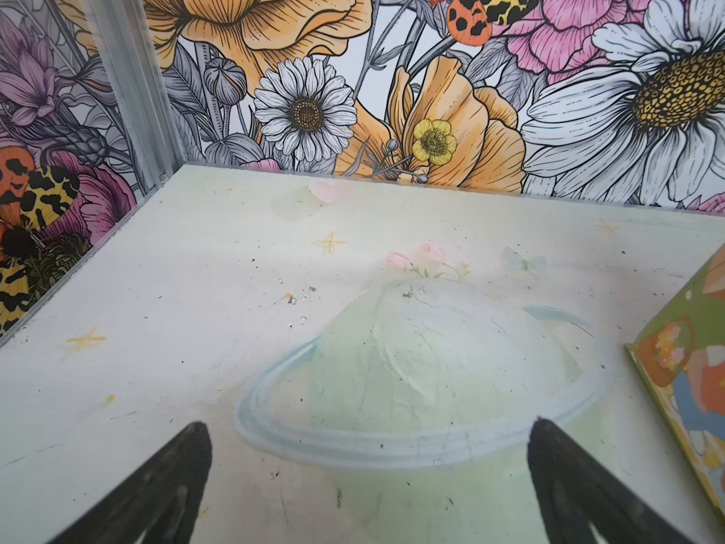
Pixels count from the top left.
Compute the depth of the surface at x=41, y=271 in camera coordinates. [m] No need to be exact. Just the number.
0.31
How much distance separates the camera from the surface at x=476, y=473, in m? No need to be exact. Just the number.
0.19
Can you tell how far the surface at x=435, y=228 is from the camera, in m? No need to be exact. Just the number.
0.35
How far into the scene is the surface at x=488, y=9, counting from the camera, in m? No need to be exact. Just the number.
0.33
Please tell me the depth of the surface at x=605, y=276 as seen from the camera. [m] No need to be exact. Just the number.
0.31
how far is the surface at x=476, y=473 from the surface at x=605, y=276 in real life
[m] No need to be exact. Just the number.
0.24
Tell me the distance from the viewpoint to the surface at x=345, y=291. [m] No need to be exact. Just the number.
0.28
Find the depth of the surface at x=224, y=236. [m] No need to be exact. Just the number.
0.32
